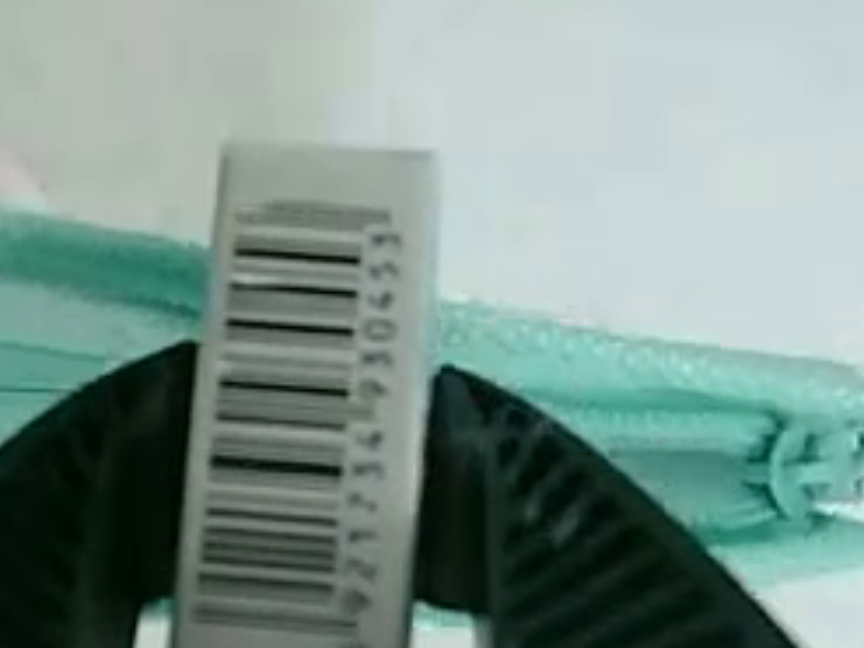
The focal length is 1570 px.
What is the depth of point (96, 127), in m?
0.349
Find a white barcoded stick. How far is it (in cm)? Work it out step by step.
Position in the image: (313, 576)
Edges: (176, 561), (409, 583)
Size in the image = sqrt((409 - 176)^2 + (583 - 561)^2) = 234 px
Actual size: about 1.7 cm
Depth = focal length * actual size / size in the image = 1570 * 1.7 / 234 = 11.4 cm
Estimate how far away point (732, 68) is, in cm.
42.5
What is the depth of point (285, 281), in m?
0.122
